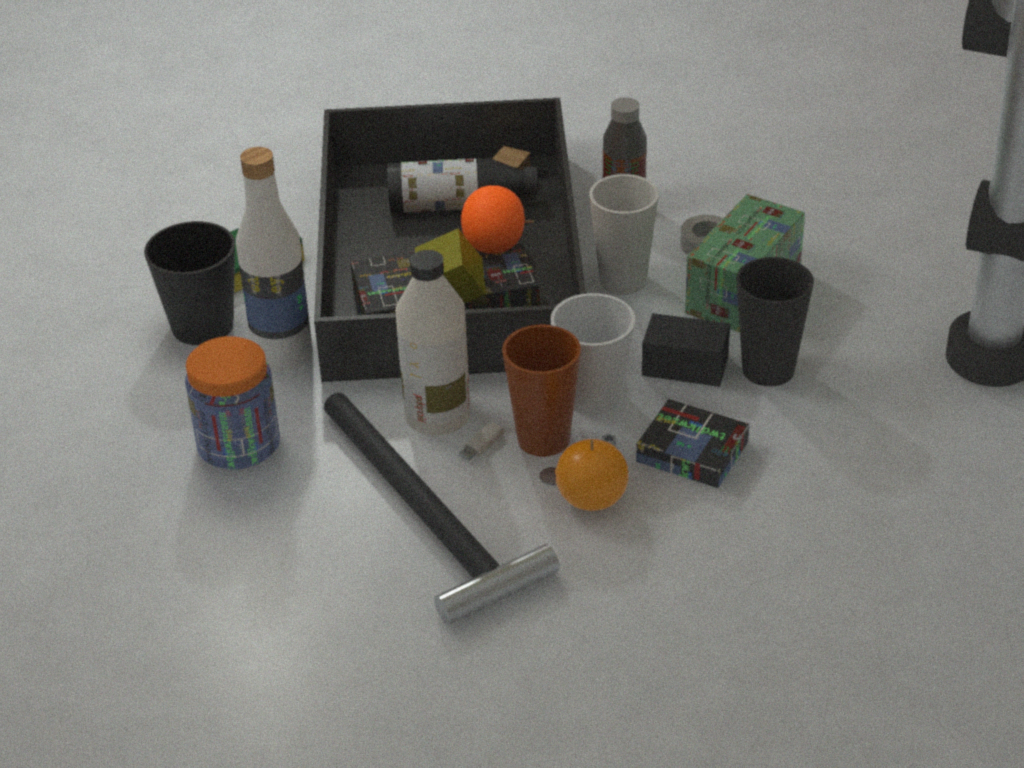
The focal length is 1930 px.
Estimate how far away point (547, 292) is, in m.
1.972
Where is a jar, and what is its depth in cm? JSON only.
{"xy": [232, 403], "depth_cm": 172.5}
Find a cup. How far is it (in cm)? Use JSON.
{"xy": [598, 348], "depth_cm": 176.1}
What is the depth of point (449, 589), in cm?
162.3
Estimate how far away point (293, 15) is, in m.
2.437
